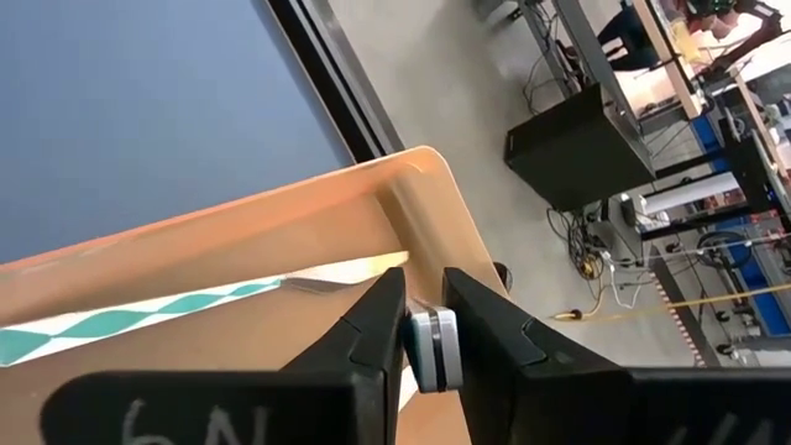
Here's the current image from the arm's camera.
Query: How far should the jaws open to grab the silvery pale-blue utensil? Give it in cm. Return JSON.
Result: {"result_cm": 1.0}
Query: What size is the silvery pale-blue utensil along its longest edge? Give it in cm. Return JSON.
Result: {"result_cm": 1.6}
Query: Camera-to-silvery pale-blue utensil range? Give it in cm. Return JSON.
Result: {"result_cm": 7.9}
